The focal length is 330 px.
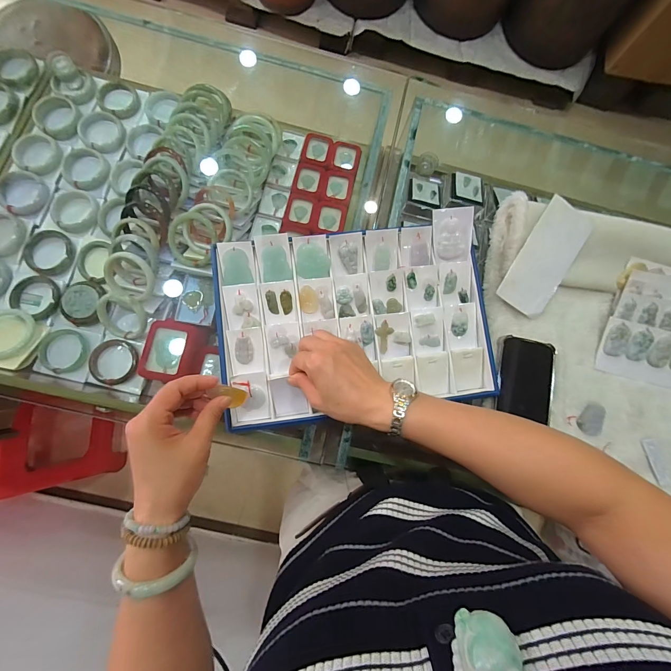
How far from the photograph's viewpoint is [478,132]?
0.643m

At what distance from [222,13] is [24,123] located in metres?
1.350

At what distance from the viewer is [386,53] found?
4.617 ft

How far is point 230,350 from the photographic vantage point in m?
0.422

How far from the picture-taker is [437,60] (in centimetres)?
141.0

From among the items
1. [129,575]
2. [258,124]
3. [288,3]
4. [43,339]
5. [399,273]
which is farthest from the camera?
[288,3]

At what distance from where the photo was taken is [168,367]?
1.602 ft

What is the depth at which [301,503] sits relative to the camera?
1.611 feet

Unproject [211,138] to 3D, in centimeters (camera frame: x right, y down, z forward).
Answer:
(-20.0, -31.9, 53.5)

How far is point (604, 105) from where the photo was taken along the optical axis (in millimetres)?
1435

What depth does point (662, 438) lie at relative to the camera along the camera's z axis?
0.473 meters

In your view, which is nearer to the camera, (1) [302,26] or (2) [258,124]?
(2) [258,124]

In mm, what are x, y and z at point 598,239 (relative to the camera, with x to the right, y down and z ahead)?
(370, -136, 466)

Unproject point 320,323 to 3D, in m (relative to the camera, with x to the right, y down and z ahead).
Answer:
(-0.019, -0.015, 0.426)

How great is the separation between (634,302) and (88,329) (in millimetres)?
803

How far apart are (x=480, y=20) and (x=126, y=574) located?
74.60 inches

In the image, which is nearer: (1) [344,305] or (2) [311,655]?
(2) [311,655]

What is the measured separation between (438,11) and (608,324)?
147.9 cm

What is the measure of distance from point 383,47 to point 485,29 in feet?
1.341

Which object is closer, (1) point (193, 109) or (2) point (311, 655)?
(2) point (311, 655)

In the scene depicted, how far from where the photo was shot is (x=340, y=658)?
0.559 ft

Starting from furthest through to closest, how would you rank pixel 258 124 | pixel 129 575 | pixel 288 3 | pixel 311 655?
1. pixel 288 3
2. pixel 258 124
3. pixel 129 575
4. pixel 311 655

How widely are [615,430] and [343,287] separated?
1.430 ft
